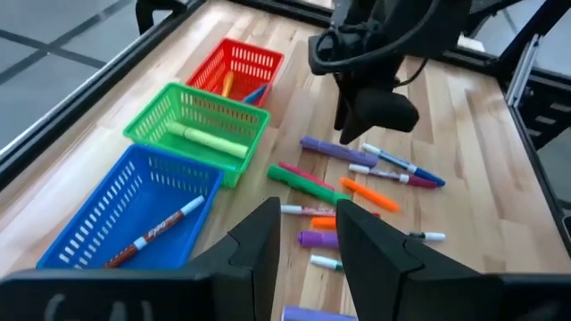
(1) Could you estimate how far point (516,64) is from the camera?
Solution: about 0.658 m
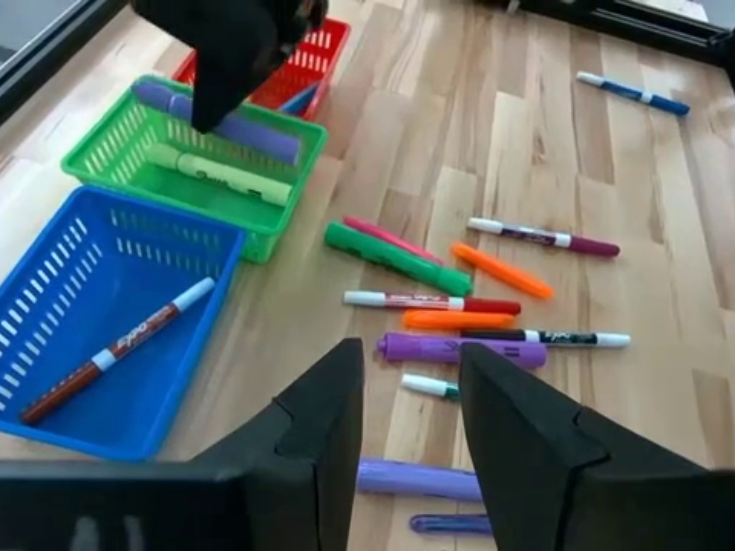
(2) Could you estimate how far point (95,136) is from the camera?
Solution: about 0.348 m
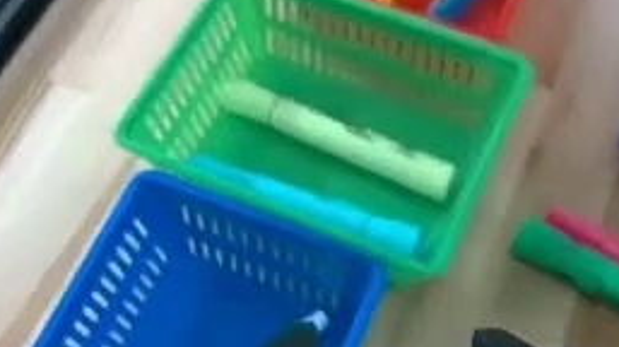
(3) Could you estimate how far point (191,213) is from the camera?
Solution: about 0.336 m
